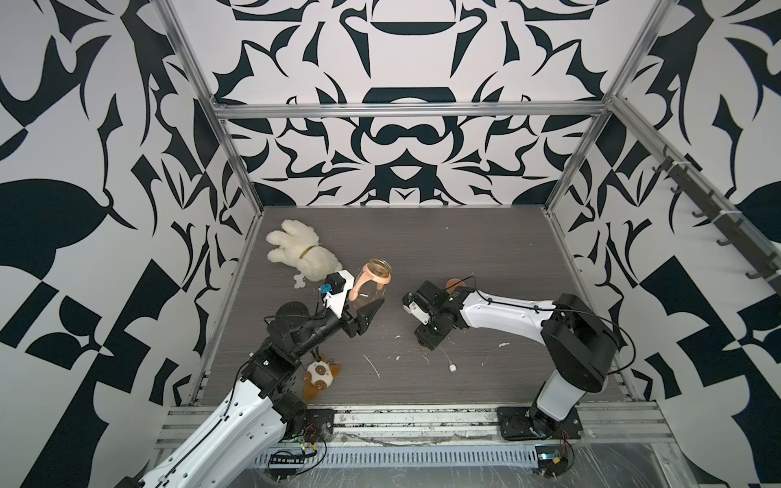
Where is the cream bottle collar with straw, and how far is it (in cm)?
(452, 367), 83.5 cm
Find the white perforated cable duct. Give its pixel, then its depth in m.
(467, 456), 0.719 m
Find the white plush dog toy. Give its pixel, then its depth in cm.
(299, 247), 98.0 cm
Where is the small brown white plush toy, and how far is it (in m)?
(320, 375), 0.805 m
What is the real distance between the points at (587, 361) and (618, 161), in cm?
72.5
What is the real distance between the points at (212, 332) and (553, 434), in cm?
96.3
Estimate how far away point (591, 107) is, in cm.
94.4
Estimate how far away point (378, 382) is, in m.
0.826
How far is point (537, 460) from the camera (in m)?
0.720
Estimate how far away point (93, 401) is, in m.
0.576
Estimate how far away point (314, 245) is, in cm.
101.3
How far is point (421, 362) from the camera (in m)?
0.863
